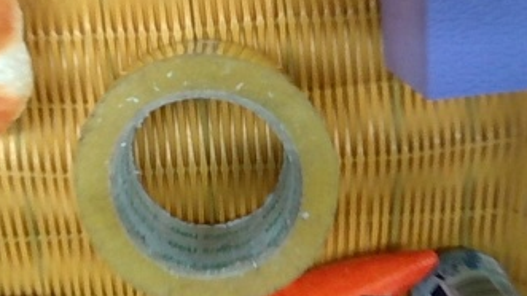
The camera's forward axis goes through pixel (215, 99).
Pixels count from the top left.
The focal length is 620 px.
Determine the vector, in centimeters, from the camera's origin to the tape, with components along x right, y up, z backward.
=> (0.7, -7.3, -27.4)
